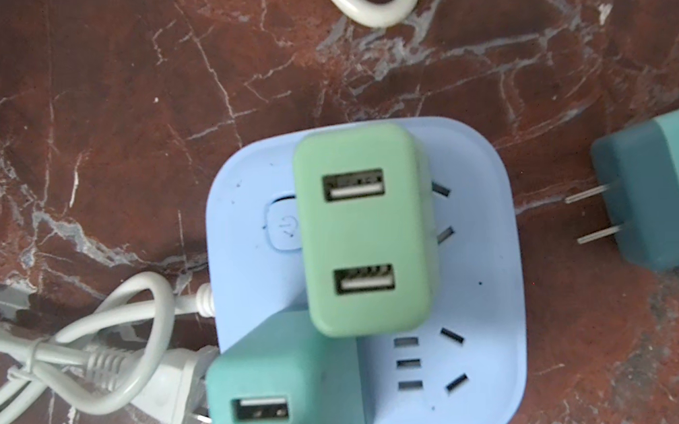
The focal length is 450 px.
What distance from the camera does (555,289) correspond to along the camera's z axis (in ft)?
0.506

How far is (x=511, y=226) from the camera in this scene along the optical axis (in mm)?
127

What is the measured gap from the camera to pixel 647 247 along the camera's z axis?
0.406 ft

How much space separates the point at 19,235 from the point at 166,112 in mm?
80

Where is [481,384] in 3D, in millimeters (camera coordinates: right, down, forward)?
(43, 48, 131)

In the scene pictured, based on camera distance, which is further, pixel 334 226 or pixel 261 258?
pixel 261 258

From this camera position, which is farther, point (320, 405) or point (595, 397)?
point (595, 397)

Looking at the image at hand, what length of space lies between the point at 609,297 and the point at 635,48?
82 mm

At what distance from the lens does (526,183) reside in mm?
155

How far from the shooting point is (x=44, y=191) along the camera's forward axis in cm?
20.4

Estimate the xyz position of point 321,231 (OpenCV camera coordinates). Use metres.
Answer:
(-0.003, 0.004, 0.095)

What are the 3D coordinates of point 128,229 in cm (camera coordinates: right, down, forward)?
(-8.2, 0.7, 19.6)

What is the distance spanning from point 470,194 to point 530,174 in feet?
0.136

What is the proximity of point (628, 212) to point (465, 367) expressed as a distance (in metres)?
0.067

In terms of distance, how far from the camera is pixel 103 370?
18.6 cm

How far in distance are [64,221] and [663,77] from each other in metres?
0.232

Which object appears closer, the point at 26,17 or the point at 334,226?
the point at 334,226

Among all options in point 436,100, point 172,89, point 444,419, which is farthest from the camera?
point 172,89

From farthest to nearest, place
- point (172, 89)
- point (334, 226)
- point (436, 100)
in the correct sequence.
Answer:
point (172, 89), point (436, 100), point (334, 226)

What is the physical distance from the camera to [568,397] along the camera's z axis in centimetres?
15.5

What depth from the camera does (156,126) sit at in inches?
7.48

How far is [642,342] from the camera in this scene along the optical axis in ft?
0.484

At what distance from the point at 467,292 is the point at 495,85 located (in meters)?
0.072
